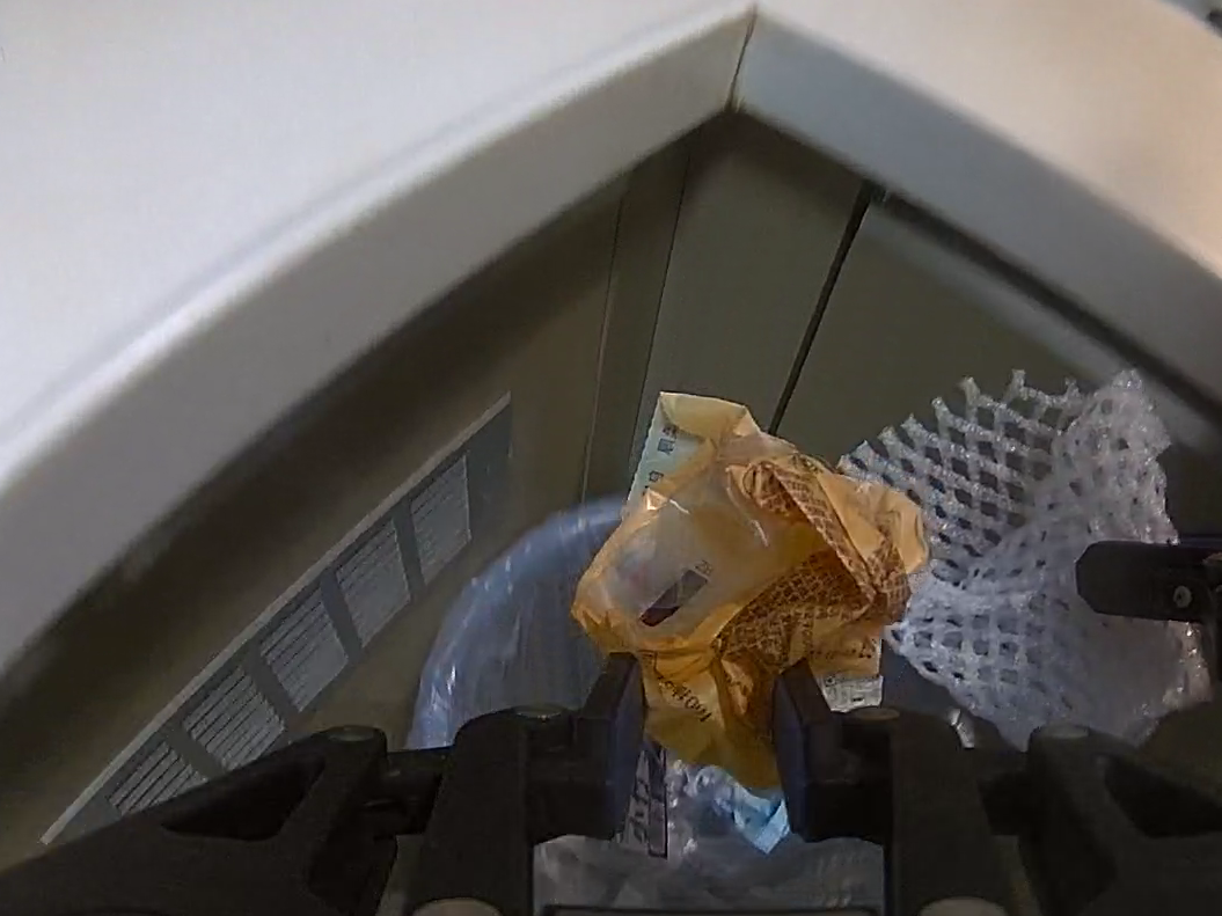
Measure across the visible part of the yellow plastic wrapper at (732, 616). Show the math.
Actual span ≈ 6.1 cm
Edges: (674, 751), (804, 454)
Span in pixels = √((804 − 674)² + (751 − 454)²) = 324 px
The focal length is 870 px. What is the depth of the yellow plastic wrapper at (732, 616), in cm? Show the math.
Distance = focal length × actual span ÷ span in pixels = 870 × 6.1 ÷ 324 = 16.4 cm
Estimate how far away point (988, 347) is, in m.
0.303
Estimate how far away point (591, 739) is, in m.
0.108
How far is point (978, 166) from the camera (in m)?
0.236
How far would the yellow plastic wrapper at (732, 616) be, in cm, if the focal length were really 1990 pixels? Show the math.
Distance = focal length × actual span ÷ span in pixels = 1990 × 6.1 ÷ 324 = 37.5 cm
